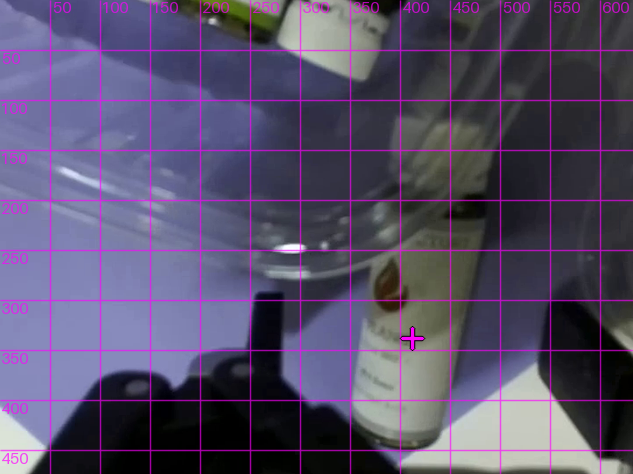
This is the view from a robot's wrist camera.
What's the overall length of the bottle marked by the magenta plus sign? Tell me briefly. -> It's 5.9 centimetres long.
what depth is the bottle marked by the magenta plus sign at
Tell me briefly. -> Looks like 16.0 centimetres.
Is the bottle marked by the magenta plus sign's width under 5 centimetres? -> Yes
